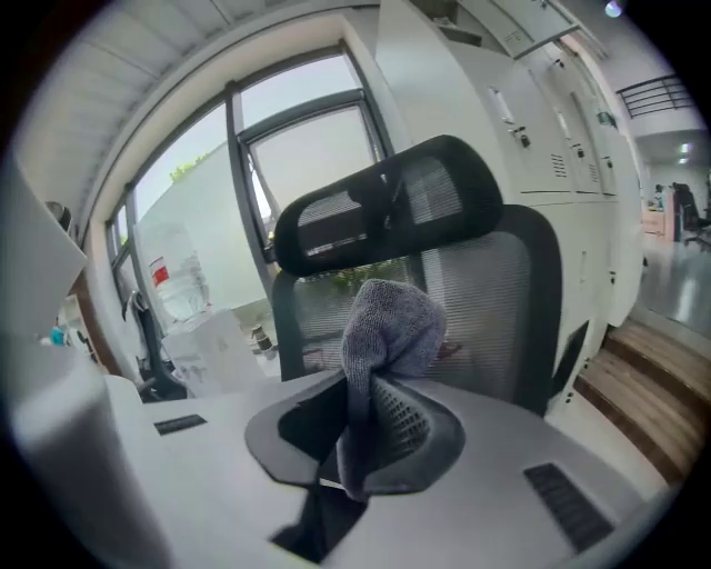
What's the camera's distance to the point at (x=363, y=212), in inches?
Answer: About 10.5 inches.
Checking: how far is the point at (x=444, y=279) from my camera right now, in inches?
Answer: About 9.2 inches.
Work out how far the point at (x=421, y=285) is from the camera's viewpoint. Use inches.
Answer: About 9.8 inches.
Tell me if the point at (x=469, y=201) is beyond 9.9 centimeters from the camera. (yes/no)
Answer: Yes.
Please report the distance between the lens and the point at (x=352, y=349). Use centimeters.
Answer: About 9.7 centimeters.
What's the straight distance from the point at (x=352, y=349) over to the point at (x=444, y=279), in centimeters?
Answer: About 19.3 centimeters.
